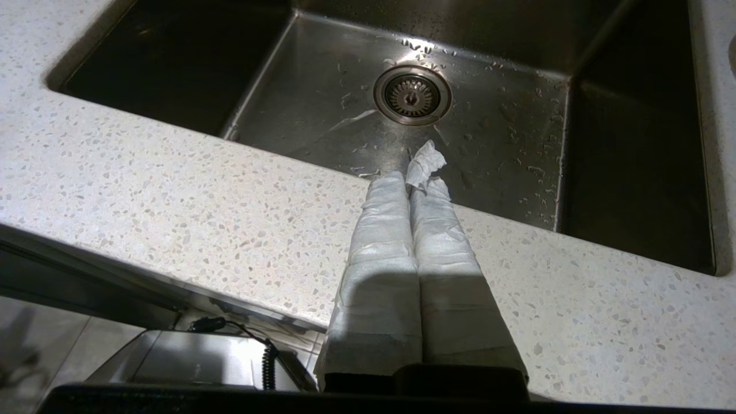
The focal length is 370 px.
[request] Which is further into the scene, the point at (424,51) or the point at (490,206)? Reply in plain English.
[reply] My answer is the point at (424,51).
